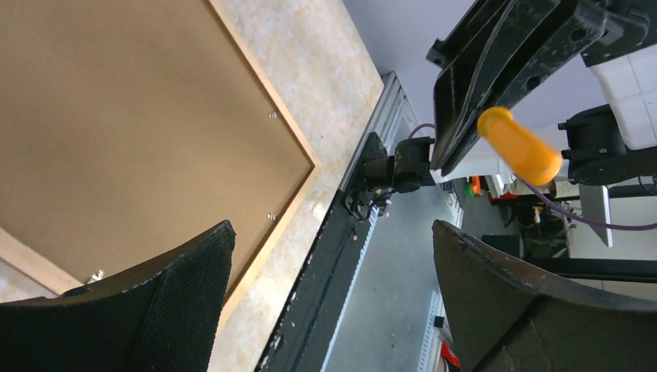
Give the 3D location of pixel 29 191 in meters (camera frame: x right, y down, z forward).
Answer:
(-0.242, 0.004, 0.263)

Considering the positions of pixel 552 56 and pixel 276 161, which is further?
pixel 276 161

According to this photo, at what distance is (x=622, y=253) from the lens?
3.742 meters

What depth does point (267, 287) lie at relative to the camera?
0.454 m

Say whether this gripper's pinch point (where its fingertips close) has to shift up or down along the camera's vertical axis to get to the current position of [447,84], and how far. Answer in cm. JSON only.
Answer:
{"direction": "up", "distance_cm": 9.8}

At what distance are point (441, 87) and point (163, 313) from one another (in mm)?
244

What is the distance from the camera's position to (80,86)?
11.77 inches

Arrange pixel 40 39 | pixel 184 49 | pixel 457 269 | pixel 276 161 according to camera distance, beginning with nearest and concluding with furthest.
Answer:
pixel 457 269, pixel 40 39, pixel 184 49, pixel 276 161

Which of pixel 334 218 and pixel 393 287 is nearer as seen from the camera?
pixel 334 218

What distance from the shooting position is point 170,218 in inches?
13.67

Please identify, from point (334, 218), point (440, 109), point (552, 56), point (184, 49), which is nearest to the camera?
point (552, 56)

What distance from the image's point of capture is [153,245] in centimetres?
33.1

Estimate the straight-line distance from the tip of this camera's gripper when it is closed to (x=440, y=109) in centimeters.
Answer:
15.8

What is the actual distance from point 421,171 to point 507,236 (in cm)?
421.3

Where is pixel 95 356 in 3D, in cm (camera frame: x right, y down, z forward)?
(-4.5, 3.2, 6.3)

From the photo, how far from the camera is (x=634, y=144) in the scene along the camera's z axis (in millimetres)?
398

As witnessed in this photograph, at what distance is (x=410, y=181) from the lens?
1.897 ft

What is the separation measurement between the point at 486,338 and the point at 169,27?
1.386ft

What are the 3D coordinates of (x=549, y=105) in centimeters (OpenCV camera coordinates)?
(49.0, -18.2, 75.4)

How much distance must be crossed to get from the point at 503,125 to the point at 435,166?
78 mm

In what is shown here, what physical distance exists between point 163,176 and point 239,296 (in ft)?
0.536

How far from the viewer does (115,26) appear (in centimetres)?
32.8

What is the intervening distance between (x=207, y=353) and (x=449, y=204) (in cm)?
103.9

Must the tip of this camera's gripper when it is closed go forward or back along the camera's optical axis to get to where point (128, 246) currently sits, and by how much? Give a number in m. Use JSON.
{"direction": "forward", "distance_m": 0.163}

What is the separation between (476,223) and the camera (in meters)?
3.977

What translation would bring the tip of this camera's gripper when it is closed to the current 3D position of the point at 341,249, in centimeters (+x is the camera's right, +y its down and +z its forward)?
(1.3, 9.3, 43.9)

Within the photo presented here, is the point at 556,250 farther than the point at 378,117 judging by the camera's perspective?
Yes
